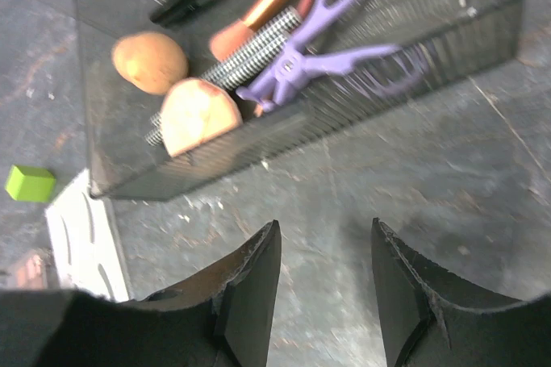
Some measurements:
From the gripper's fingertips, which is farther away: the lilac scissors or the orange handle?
The orange handle.
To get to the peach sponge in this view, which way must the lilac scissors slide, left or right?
Left.
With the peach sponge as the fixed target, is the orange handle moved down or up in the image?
Down.
